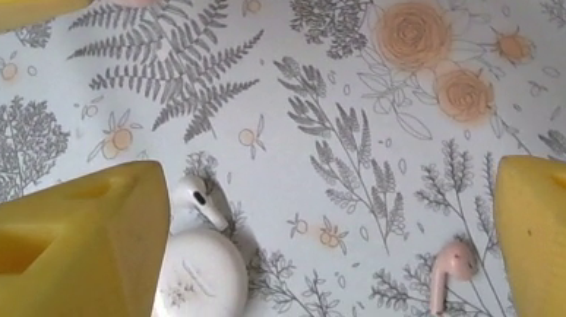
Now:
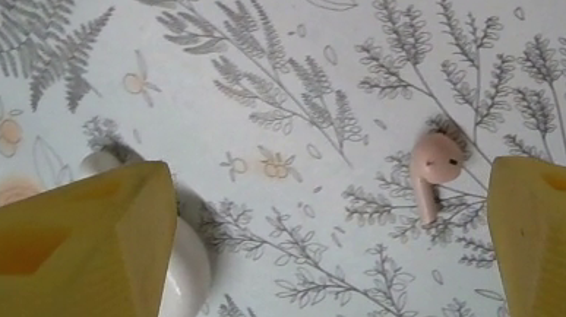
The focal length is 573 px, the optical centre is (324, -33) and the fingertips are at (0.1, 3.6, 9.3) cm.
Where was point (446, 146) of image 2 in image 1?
[467, 252]
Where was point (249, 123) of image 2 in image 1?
[323, 196]
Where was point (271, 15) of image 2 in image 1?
[371, 125]
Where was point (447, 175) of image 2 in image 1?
[463, 273]
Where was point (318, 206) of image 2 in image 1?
[350, 279]
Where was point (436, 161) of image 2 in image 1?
[461, 256]
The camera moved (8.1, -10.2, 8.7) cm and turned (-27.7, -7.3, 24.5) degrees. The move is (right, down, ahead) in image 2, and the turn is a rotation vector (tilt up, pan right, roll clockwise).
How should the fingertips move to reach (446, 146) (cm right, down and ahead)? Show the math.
Same point in image 1: (467, 252)
Lens distortion: small
Corrected for the turn = (467, 252) rotated by (27.7, 7.3, -24.5) degrees = (577, -127)
Disparity in y = -127 - 146 = -273 px
Pixels from centre = -127 - (-33) = -94 px
Depth = (focal length · move down - pixels from centre · move ahead) / disparity = (573 · (-10.2) - (-94) · 8.7) / (-273) = (-5844.6 - (-817.8)) / (-273) = -5026.8 / (-273) = 18.4 cm
Right of the camera = (x - centre x) · depth / focal length = (446 - 324) · 18.4 / 573 = 3.9 cm
Down from the camera = (y - centre y) · depth / focal length = (146 - (-33)) · 18.4 / 573 = 5.7 cm
From the fingertips = (right, down, depth) - fingertips = (3.9, 5.7, 18.4) - (0.1, 3.6, 9.3) = (3.8, 2.1, 9.1) cm
Between the fingers? no
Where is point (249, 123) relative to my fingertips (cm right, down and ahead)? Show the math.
Same point in image 1: (323, 196)
Lens distortion: small
Corrected for the turn = (323, 196) rotated by (27.7, 7.3, -24.5) degrees = (427, -118)
Disparity in y = -118 - 123 = -241 px
Pixels from centre = -118 - (-33) = -85 px
Depth = (focal length · move down - pixels from centre · move ahead) / disparity = (573 · (-10.2) - (-85) · 8.7) / (-241) = (-5844.6 - (-739.5)) / (-241) = -5105.1 / (-241) = 21.2 cm
Right of the camera = (x - centre x) · depth / focal length = (249 - 324) · 21.2 / 573 = -2.8 cm
Down from the camera = (y - centre y) · depth / focal length = (123 - (-33)) · 21.2 / 573 = 5.8 cm
From the fingertips = (right, down, depth) - fingertips = (-2.8, 5.8, 21.2) - (0.1, 3.6, 9.3) = (-2.9, 2.2, 11.9) cm
Between the fingers? no
